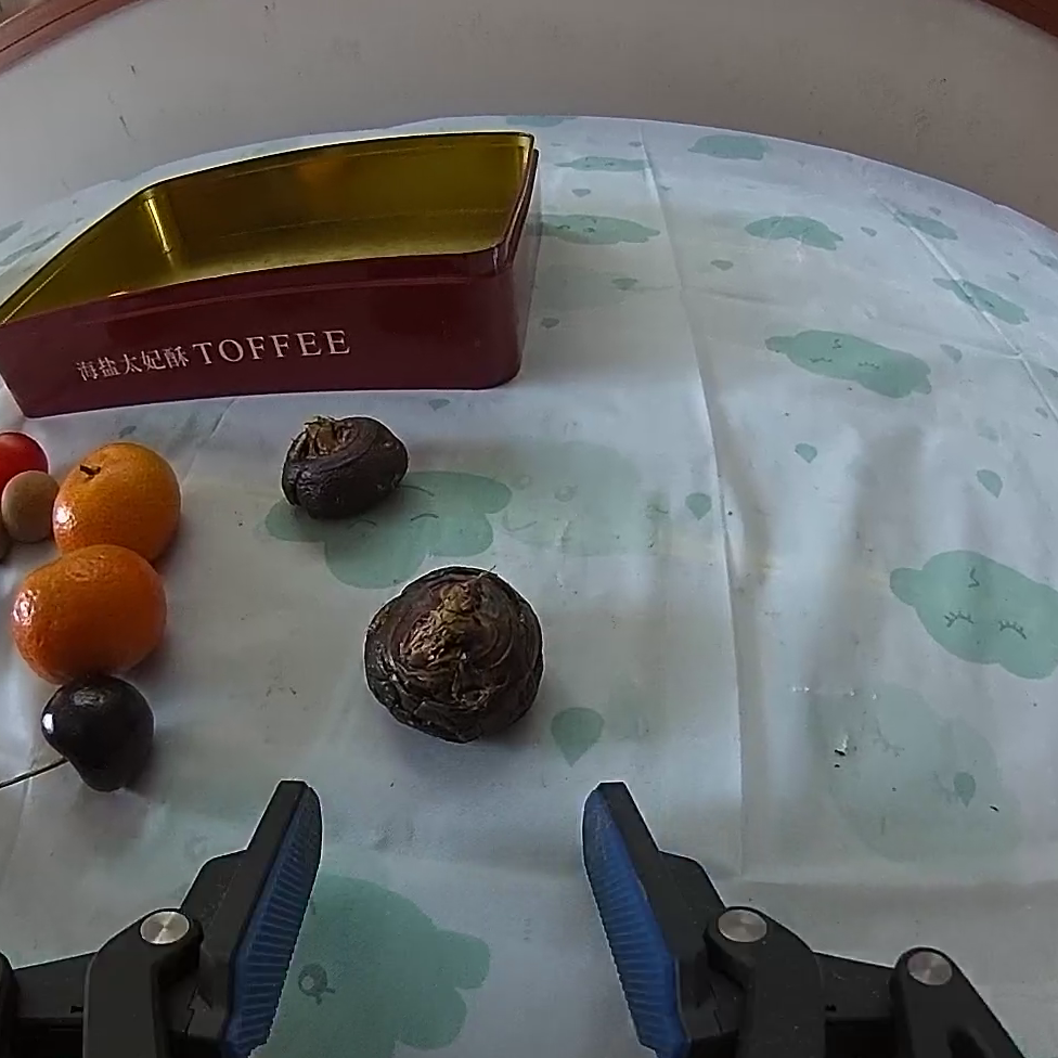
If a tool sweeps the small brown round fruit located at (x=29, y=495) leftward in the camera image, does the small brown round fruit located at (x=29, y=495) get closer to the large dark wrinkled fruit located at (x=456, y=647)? No.
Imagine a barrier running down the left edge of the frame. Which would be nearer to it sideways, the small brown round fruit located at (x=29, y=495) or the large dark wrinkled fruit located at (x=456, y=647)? The small brown round fruit.
